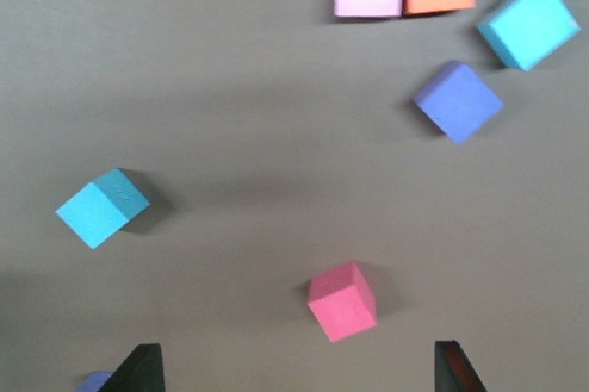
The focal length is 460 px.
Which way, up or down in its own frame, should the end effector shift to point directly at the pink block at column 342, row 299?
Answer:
down
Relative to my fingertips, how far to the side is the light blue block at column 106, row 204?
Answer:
9.2 inches to the left
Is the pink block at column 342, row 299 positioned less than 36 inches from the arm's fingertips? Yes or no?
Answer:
yes
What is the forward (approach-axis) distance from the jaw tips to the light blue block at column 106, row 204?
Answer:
13.6 inches
